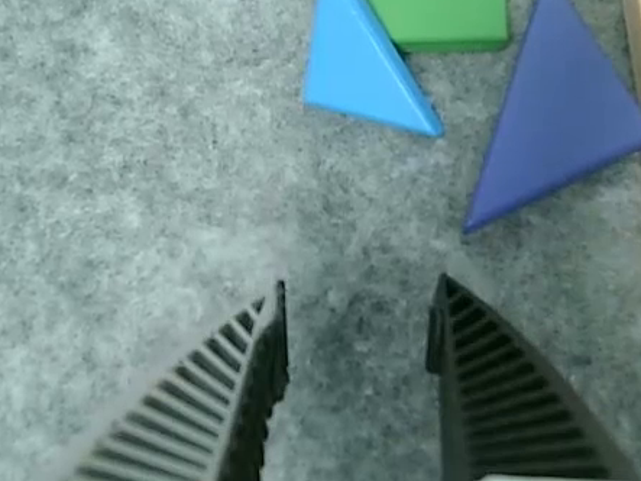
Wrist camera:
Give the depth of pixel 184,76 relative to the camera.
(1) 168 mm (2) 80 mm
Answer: 1
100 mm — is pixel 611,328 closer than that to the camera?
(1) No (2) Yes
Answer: 1
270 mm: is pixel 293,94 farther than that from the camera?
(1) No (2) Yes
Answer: 1
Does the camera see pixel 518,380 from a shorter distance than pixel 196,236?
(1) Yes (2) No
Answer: 1
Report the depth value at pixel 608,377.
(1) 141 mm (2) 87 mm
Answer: 1
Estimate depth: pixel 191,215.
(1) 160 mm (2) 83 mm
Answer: 1
